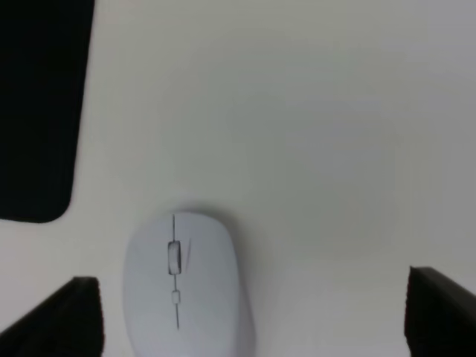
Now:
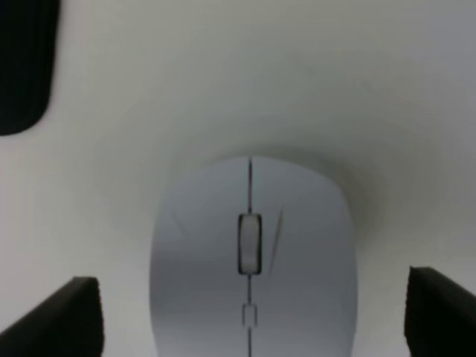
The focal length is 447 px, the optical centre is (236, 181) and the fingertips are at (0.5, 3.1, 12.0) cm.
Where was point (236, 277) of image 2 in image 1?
[168, 276]
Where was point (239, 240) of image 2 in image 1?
[168, 256]
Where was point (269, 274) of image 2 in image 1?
[185, 273]
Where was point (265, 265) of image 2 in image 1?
[183, 268]
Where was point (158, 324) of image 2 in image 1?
[126, 313]
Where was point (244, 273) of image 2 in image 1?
[172, 274]
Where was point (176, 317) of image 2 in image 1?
[136, 305]
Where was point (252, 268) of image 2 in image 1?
[176, 270]
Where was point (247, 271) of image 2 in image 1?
[173, 272]
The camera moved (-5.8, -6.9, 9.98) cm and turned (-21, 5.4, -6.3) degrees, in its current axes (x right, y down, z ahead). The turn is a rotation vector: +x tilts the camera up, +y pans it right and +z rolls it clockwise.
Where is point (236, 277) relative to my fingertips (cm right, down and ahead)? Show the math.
In image 1: (168, 276)
Lens distortion: small
Without the rotation = (168, 276) rotated by (21, -5.4, 6.3) degrees = (123, 100)
Parallax in y = 100 - 277 = -177 px
Pixels from centre = 100 - 181 = -81 px
Depth = (focal length · move down - pixels from centre · move ahead) / parallax = (447 · (-6.9) - (-81) · 9.98) / (-177) = (-3084.3 - (-808.38)) / (-177) = -2275.92 / (-177) = 12.9 cm
Right of the camera = (x - centre x) · depth / focal length = (236 - 236) · 12.9 / 447 = 0.0 cm
Down from the camera = (y - centre y) · depth / focal length = (277 - 181) · 12.9 / 447 = 2.8 cm
From the fingertips = (right, down, depth) - fingertips = (0.0, 2.8, 12.9) - (0.5, 3.1, 12.0) = (-0.5, -0.3, 0.9) cm
Between the fingers? maybe
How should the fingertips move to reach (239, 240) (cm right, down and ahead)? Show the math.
In image 1: (168, 256)
Lens distortion: small
Without the rotation = (168, 256) rotated by (21, -5.4, 6.3) degrees = (124, 80)
Parallax in y = 80 - 240 = -160 px
Pixels from centre = 80 - 181 = -101 px
Depth = (focal length · move down - pixels from centre · move ahead) / parallax = (447 · (-6.9) - (-101) · 9.98) / (-160) = (-3084.3 - (-1007.98)) / (-160) = -2076.32 / (-160) = 13.0 cm
Right of the camera = (x - centre x) · depth / focal length = (239 - 236) · 13.0 / 447 = 0.1 cm
Down from the camera = (y - centre y) · depth / focal length = (240 - 181) · 13.0 / 447 = 1.7 cm
From the fingertips = (right, down, depth) - fingertips = (0.1, 1.7, 13.0) - (0.5, 3.1, 12.0) = (-0.4, -1.4, 1.0) cm
Between the fingers? maybe
